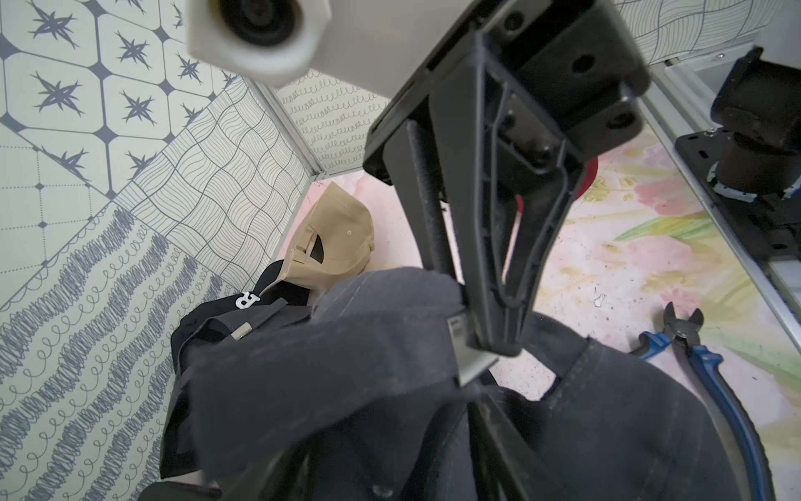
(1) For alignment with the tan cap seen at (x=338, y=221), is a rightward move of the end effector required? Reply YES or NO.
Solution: NO.
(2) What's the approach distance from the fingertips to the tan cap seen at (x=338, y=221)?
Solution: About 42.2 cm.
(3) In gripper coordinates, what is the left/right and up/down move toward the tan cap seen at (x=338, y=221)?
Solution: Left by 10.5 cm, down by 11.4 cm.
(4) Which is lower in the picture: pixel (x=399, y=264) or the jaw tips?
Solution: The jaw tips.
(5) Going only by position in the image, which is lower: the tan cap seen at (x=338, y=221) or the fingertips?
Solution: The fingertips.
